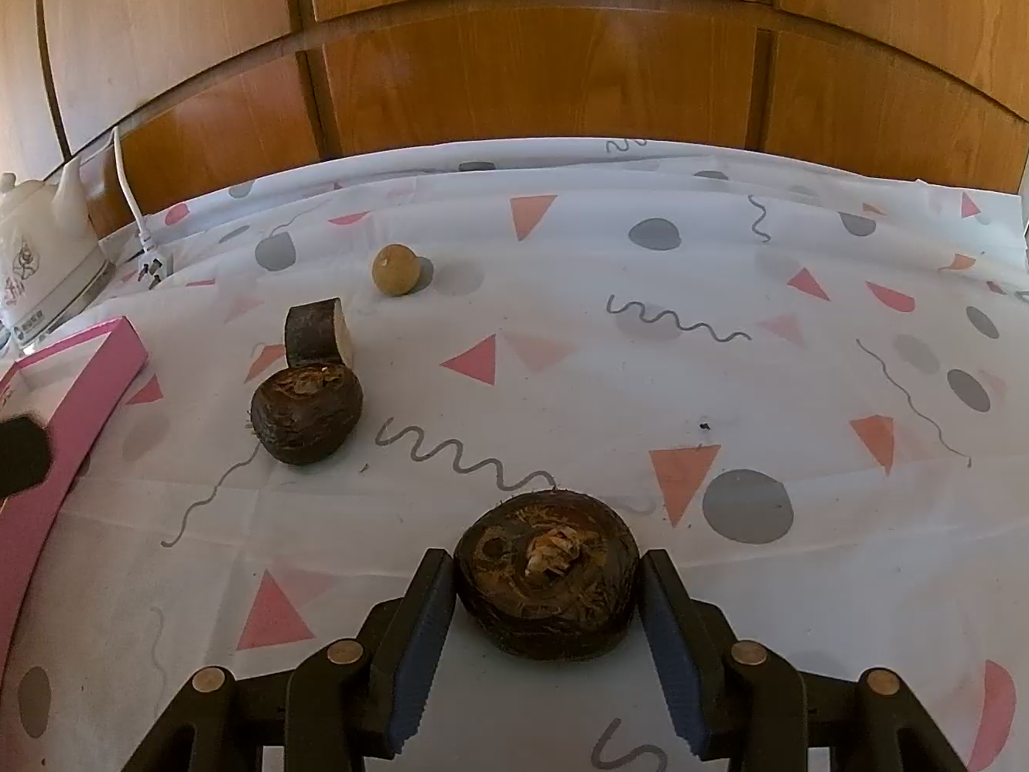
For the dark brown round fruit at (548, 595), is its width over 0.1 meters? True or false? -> false
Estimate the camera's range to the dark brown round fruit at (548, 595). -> ~4.0 inches
